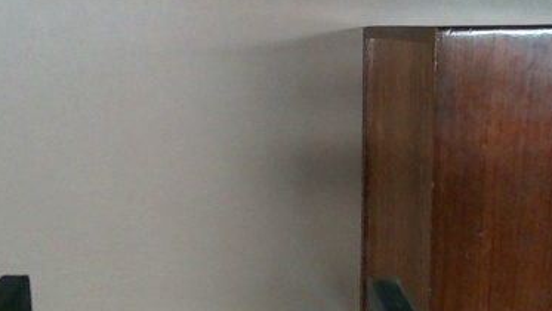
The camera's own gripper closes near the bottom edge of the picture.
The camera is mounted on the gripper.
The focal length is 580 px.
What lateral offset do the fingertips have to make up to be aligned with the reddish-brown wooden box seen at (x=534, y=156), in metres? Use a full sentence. The off-center distance of the reddish-brown wooden box seen at (x=534, y=156) from the gripper centerline is 0.227 m right.
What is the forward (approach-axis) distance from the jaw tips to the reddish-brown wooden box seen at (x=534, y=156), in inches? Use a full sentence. In the pointing direction, the distance still to close between the jaws and the reddish-brown wooden box seen at (x=534, y=156) is 9.9 in.
